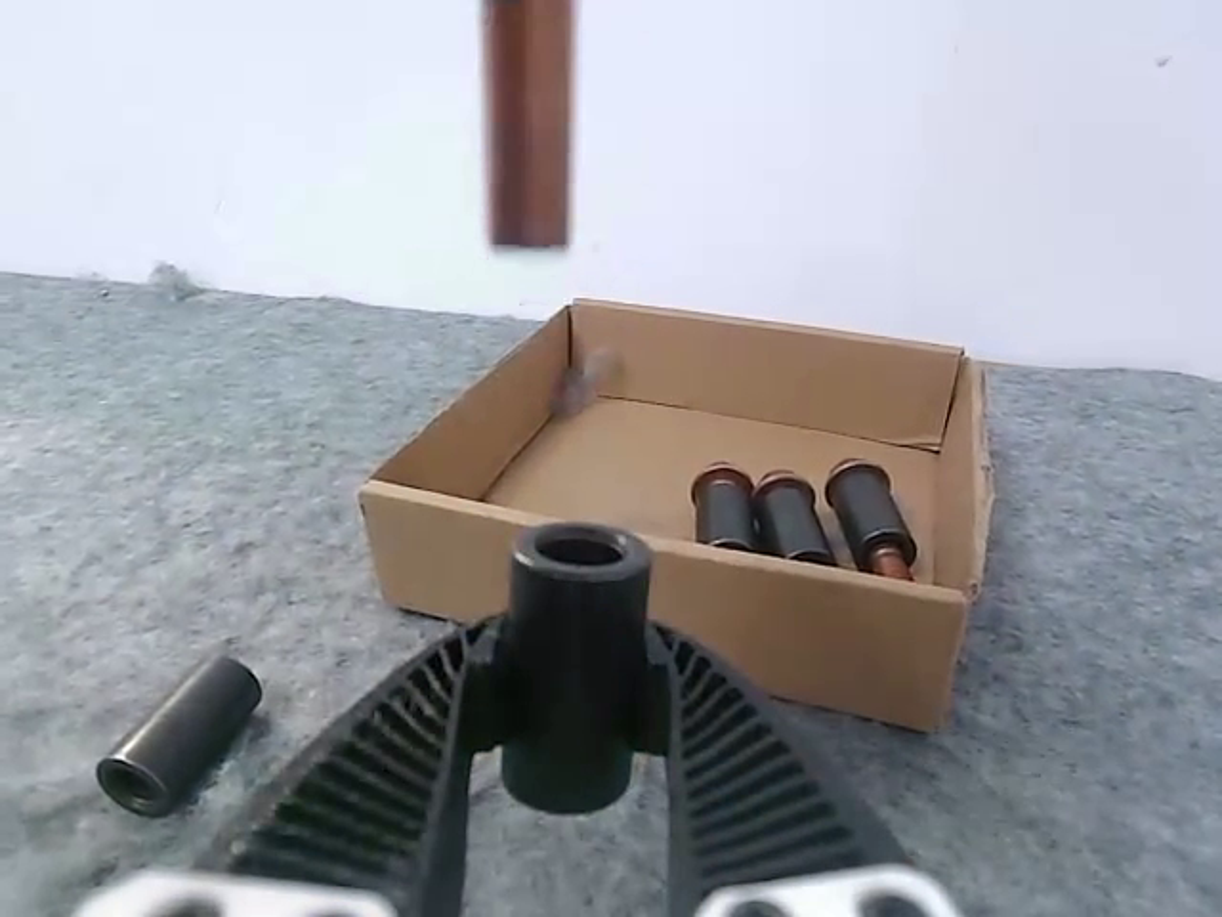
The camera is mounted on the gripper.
Question: The loose black sleeve: how wide? A rough figure will do. Tell me briefly.
Answer: Best guess: 0.02 m.

Question: distance between the box located at (764, 625) and the loose black sleeve located at (184, 732)? A rough figure will do. Tell me briefly.
Answer: It comes to 0.14 m.

